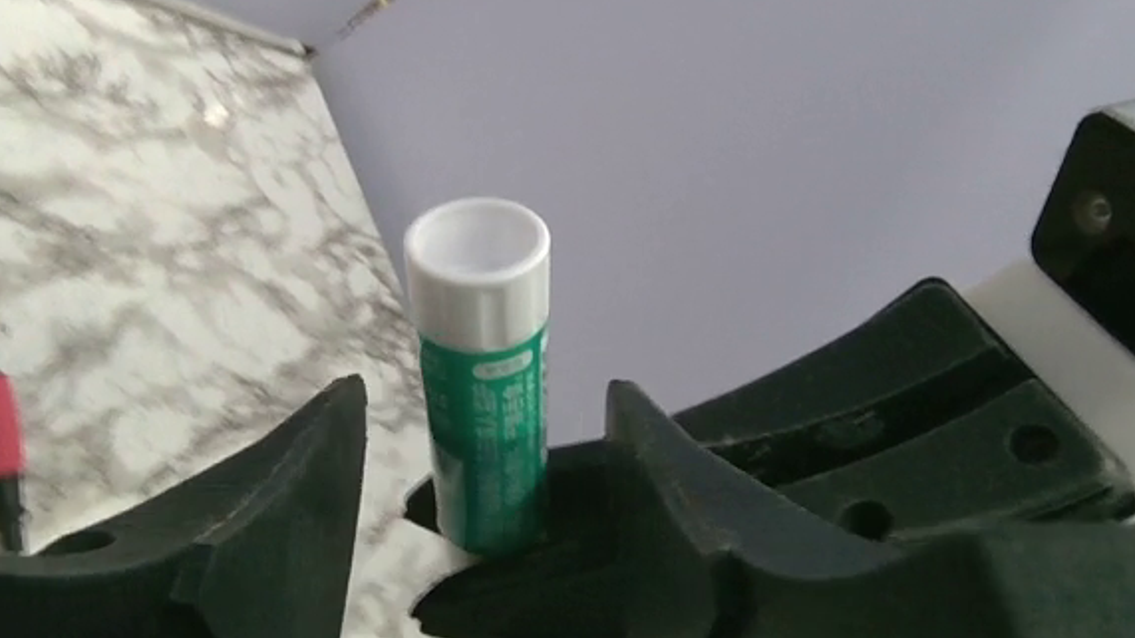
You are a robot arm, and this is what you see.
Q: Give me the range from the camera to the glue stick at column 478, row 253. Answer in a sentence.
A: The depth of the glue stick at column 478, row 253 is 0.104 m.
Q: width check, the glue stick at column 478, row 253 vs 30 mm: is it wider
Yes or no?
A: No
